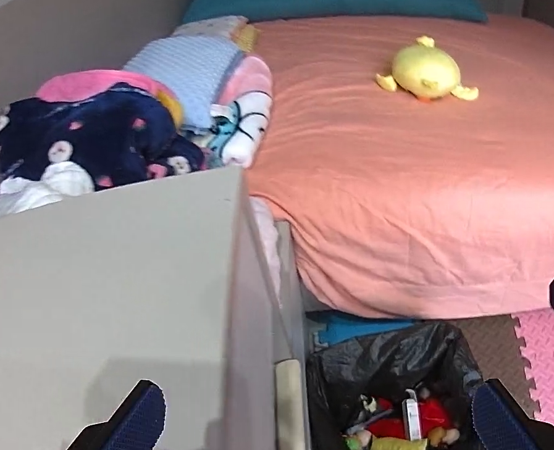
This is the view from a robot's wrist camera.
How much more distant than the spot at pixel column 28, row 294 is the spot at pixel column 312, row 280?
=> 55.2 cm
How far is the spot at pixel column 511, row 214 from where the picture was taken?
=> 66.5 cm
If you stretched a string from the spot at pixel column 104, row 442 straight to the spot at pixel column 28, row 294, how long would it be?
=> 21.9 cm
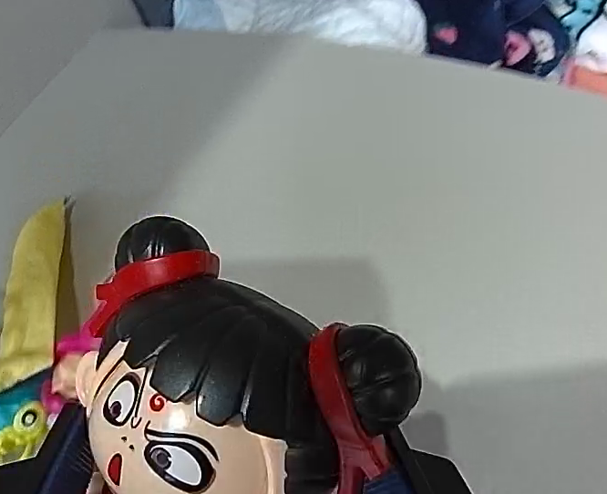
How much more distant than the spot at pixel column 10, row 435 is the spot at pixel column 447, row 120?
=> 7.5 cm
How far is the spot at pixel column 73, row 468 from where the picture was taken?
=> 9.0 cm
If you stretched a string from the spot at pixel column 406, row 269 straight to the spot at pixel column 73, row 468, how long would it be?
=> 18.9 cm
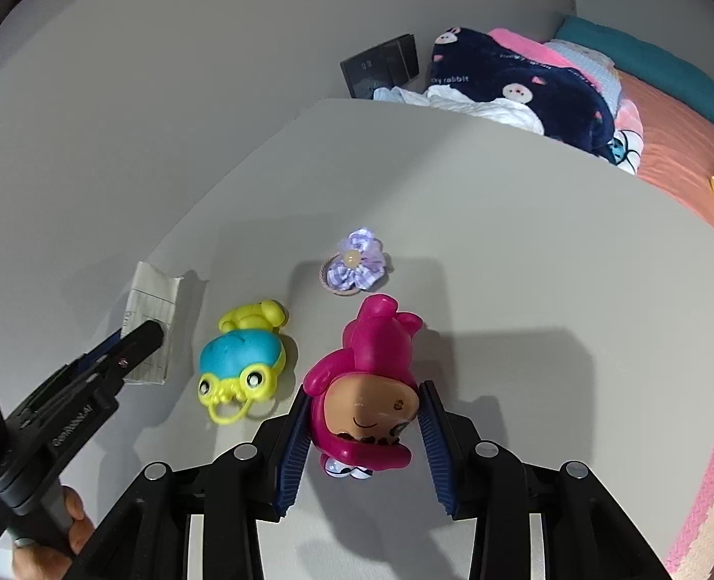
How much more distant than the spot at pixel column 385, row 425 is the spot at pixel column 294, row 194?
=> 16.2 cm
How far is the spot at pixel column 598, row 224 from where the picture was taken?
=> 16.0 cm
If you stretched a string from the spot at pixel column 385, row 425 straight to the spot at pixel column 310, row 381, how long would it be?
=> 3.1 cm
